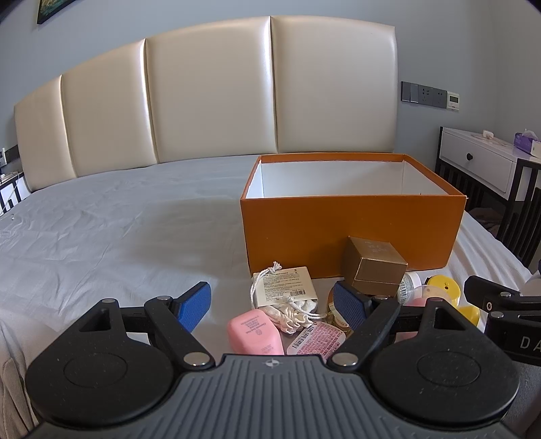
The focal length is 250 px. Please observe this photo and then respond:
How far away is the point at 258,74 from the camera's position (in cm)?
74.1

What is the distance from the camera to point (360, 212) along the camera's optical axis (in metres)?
0.258

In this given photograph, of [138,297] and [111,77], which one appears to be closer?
[138,297]

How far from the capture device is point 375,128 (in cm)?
82.5

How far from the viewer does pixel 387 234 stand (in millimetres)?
269

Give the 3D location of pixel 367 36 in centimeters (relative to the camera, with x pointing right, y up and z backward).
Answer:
(33.0, 65.8, -65.1)

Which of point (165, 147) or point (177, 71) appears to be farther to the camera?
point (165, 147)

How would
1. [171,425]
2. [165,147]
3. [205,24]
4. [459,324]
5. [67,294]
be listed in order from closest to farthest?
[171,425], [459,324], [67,294], [205,24], [165,147]

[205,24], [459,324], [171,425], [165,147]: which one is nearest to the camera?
[171,425]

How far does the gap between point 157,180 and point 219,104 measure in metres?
0.335

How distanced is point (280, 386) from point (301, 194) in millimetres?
443

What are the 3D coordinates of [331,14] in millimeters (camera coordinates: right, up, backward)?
(216, 783, -676)

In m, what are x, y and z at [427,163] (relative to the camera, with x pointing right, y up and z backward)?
(0.702, 0.276, -0.969)

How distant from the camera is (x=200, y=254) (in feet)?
1.271

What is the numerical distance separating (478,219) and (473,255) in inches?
33.48

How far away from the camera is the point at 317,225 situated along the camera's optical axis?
0.882 feet

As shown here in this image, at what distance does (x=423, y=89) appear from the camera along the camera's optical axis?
81.2 cm

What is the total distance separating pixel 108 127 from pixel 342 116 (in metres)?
0.905

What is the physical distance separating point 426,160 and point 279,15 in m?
0.860

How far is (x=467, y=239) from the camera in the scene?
0.361m

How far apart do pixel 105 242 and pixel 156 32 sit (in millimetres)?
830

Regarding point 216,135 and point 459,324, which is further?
point 216,135

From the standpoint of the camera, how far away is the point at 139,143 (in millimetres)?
845
